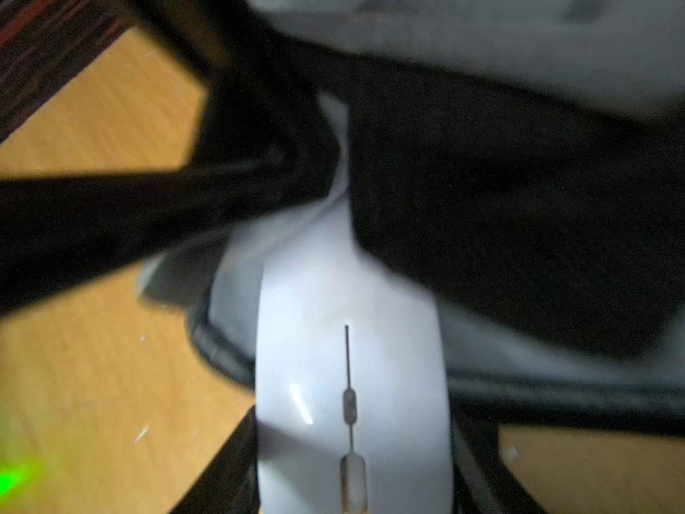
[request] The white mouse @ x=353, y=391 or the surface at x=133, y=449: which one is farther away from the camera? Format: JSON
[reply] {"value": "surface at x=133, y=449"}
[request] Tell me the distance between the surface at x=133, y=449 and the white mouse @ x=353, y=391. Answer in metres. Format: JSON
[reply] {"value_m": 0.163}
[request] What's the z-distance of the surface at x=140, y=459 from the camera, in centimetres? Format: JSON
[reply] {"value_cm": 16.1}
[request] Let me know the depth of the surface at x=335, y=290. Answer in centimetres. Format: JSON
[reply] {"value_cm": 8.5}
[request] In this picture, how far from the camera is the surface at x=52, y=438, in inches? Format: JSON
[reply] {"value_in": 7.0}
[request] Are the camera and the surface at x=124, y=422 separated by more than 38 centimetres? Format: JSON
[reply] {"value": false}
